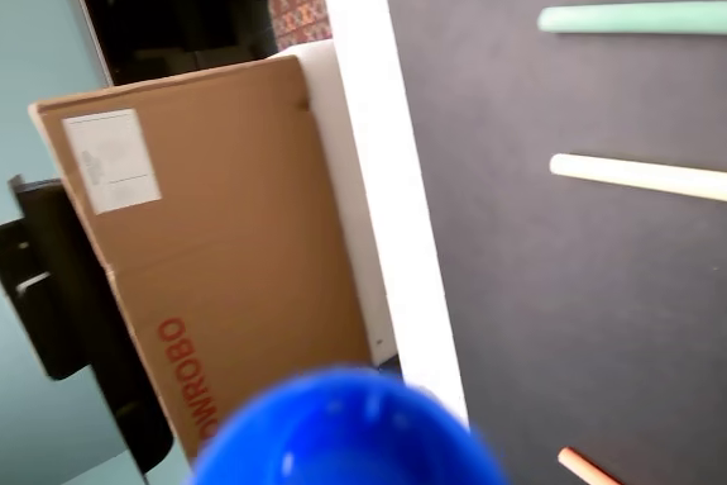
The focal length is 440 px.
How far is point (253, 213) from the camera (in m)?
0.43
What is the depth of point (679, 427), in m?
0.20
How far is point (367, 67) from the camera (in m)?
0.31
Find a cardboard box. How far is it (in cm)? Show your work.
Location: (216, 271)
Edge pixels: (161, 80), (292, 372)
Size in the image = √((292 - 161)² + (372 - 80)²) = 320 px
Real size ≈ 32.6 cm
Depth = focal length · real size / size in the image = 440 · 32.6 / 320 = 44.8 cm
